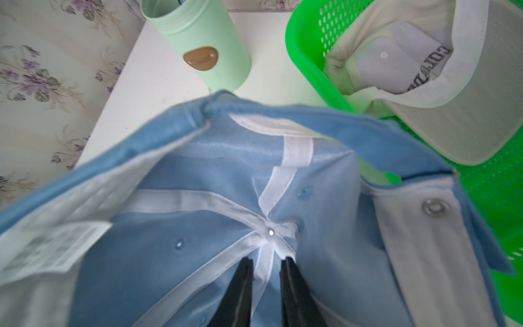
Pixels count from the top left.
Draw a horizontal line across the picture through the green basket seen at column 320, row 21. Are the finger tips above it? no
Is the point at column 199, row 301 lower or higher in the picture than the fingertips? lower
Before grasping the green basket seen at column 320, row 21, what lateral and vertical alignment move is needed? right by 7.8 cm and up by 13.9 cm
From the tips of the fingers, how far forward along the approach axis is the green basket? 25.2 cm
